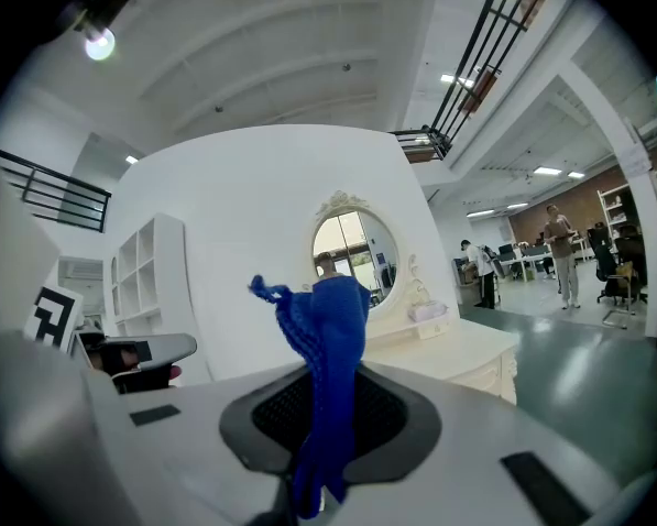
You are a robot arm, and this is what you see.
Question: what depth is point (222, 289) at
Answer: about 931 millimetres

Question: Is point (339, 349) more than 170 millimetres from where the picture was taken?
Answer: nope

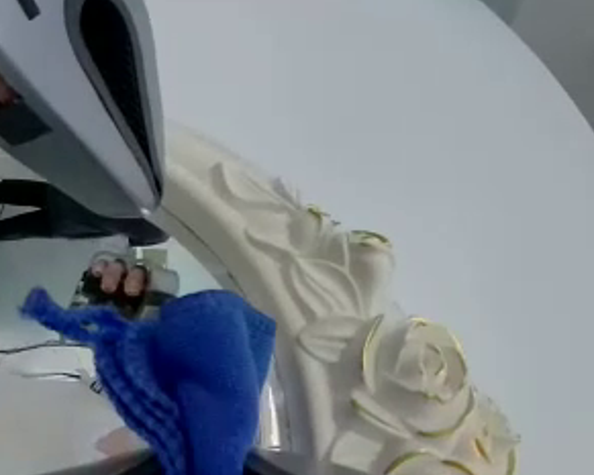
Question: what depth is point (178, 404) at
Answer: about 78 millimetres

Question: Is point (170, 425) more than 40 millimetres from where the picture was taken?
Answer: yep

